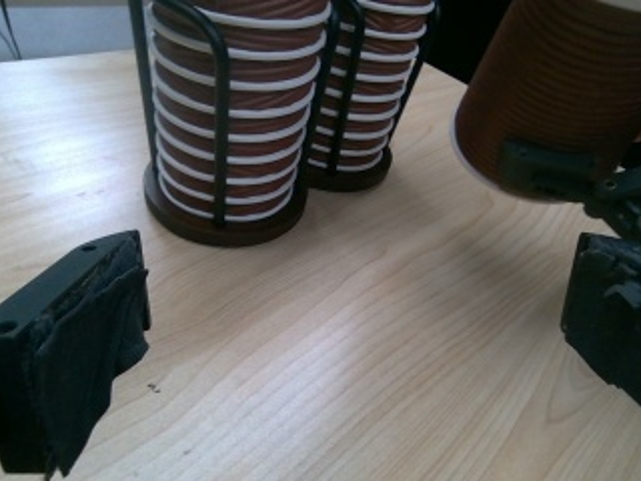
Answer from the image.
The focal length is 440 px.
which is deeper the surface at (359, 267) or the single brown cup at pixel (577, 81) the surface at (359, 267)
Give me the difference in range between the surface at (339, 39) and the surface at (513, 415), the first being farther. Measure in inches. 1.7 inches
From this vantage point, how far off is the surface at (409, 401) (inches)? 8.3 inches
